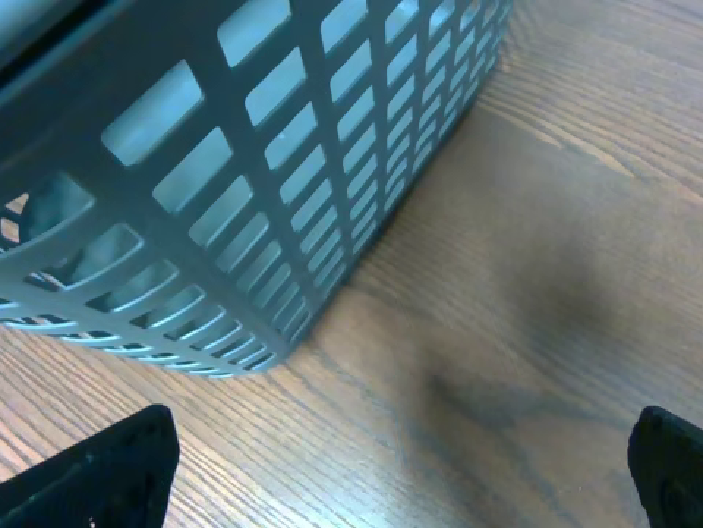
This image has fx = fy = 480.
What depth would a depth sensor at the camera report for the point at [298, 96] (inches)?

6.2 inches

Does the gap between the lens and the point at [296, 294] exceed 5.5 inches? Return a boolean.

True

quick check: the point at [119, 329] or the point at [545, 408] closer to cam?

The point at [119, 329]

Let me know the depth of the point at [393, 348]. Use inches.

12.5 inches

the camera and the point at [97, 255] more than 3 inches apart? Return a boolean.

True

Need depth of the point at [2, 207] from the camera. Use inches.

3.9 inches

